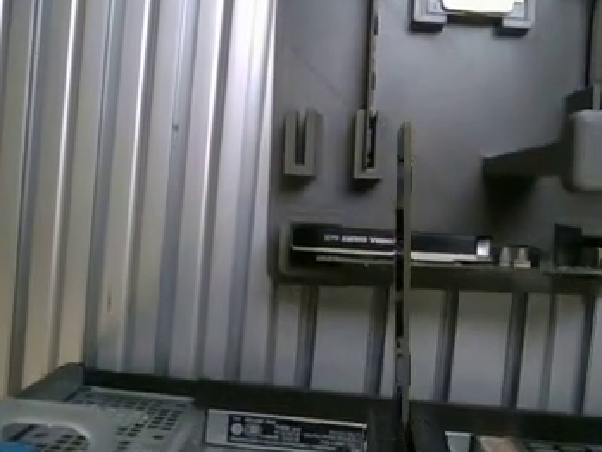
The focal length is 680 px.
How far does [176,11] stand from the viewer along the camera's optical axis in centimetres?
37.7

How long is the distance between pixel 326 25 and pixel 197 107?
8.4 centimetres

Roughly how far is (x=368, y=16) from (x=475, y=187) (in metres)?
0.109

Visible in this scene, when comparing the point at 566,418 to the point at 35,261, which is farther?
the point at 35,261

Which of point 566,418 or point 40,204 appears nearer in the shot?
point 566,418

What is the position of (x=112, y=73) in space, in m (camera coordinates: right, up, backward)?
(-0.102, 0.083, -0.379)

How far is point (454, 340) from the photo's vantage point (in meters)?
0.377

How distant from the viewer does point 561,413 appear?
1.190 feet

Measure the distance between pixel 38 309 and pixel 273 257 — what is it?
0.132 m

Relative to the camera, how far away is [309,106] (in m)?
0.367

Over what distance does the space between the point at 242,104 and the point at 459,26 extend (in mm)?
125

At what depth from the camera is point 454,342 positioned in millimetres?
377

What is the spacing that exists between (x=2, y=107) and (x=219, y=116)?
0.387ft

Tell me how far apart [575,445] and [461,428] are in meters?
0.062

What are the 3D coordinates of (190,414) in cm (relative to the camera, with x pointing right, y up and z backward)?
(-5.7, -9.8, -35.4)

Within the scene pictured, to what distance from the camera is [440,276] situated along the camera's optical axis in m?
0.368

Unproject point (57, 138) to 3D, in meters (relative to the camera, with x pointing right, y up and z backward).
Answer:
(-0.132, 0.047, -0.378)

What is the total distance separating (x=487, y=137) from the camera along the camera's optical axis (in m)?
0.364

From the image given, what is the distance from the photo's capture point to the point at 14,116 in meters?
0.379

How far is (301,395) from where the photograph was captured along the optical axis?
0.365 m
